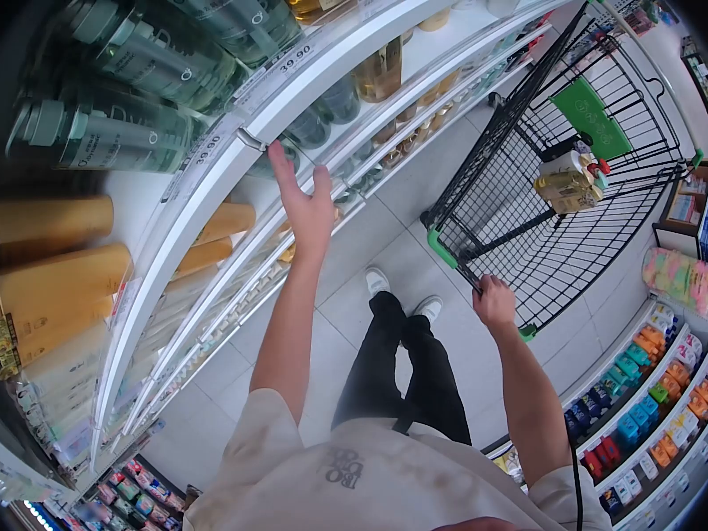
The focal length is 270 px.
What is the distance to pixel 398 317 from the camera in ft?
3.92

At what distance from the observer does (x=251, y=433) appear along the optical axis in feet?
0.82

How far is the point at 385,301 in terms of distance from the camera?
49.62 inches

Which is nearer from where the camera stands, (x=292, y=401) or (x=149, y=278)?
(x=149, y=278)

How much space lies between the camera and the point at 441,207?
0.75 m

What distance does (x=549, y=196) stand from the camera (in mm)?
722

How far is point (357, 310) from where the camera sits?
1.38 m

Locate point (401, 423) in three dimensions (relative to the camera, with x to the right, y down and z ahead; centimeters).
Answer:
(10.3, 33.7, 50.4)

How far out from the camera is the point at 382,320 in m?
1.13

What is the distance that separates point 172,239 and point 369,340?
0.83m

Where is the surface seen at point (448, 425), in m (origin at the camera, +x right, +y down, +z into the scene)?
(0.217, 0.360, 0.509)

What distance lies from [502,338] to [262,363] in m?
0.41

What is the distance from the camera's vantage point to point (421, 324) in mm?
1211

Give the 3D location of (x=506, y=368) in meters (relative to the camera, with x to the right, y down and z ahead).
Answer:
(0.254, 0.168, 0.375)

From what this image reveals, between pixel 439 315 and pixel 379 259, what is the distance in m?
0.41

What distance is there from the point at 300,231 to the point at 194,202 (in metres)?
0.14

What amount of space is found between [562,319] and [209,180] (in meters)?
1.80

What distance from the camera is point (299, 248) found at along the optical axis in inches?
13.92

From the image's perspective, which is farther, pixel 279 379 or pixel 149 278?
pixel 279 379

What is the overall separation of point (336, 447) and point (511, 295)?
45.3cm
